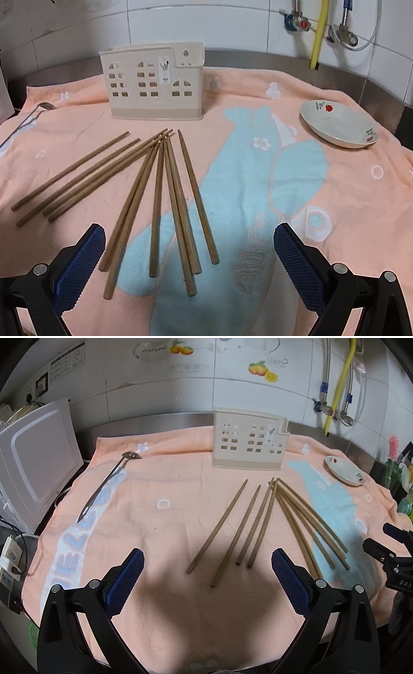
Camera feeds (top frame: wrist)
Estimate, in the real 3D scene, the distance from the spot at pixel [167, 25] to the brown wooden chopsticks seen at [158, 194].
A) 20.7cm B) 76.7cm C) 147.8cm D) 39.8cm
D
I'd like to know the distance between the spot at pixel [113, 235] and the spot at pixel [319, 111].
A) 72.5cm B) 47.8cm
B
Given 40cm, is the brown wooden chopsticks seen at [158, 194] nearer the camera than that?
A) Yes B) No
A
